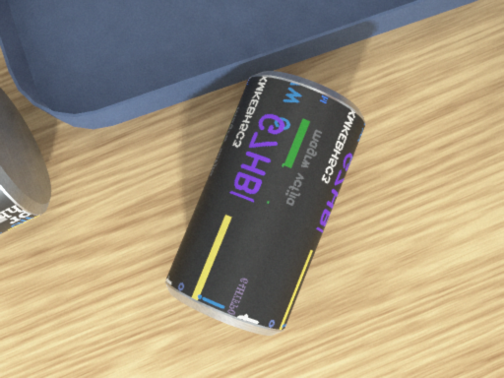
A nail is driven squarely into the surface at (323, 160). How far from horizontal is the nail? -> Approximately 57 degrees
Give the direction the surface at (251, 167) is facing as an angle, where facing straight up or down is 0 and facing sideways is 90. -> Approximately 23 degrees
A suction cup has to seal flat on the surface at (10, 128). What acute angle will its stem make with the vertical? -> Approximately 90 degrees
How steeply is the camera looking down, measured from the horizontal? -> Approximately 86 degrees
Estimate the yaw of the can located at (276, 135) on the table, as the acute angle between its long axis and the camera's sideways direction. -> Approximately 68 degrees
